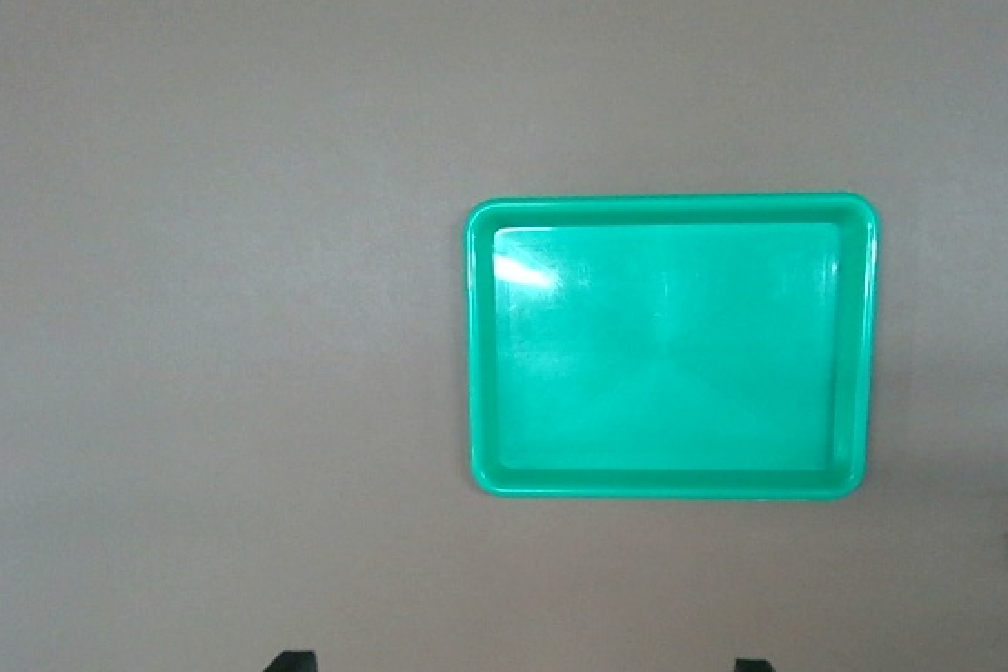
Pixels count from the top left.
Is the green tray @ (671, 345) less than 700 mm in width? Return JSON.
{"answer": true}
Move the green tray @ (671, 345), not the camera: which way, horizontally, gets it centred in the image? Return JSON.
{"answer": "left"}
